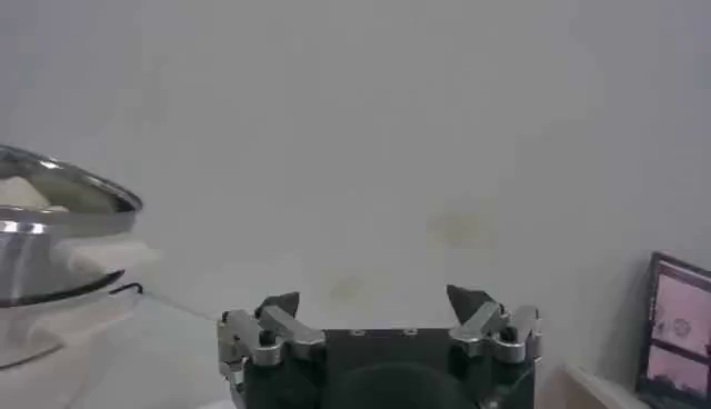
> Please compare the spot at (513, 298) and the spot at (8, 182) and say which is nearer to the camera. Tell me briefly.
The spot at (8, 182), I think.
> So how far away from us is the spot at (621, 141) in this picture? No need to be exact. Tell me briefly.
Maybe 62 centimeters.
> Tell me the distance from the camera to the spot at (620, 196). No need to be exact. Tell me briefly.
63 centimeters, roughly.
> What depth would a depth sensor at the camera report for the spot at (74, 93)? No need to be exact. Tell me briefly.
67 centimeters from the camera.
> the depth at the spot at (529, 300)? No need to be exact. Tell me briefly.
Somewhere near 65 centimeters.
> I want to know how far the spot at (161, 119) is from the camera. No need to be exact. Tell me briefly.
67 centimeters from the camera.
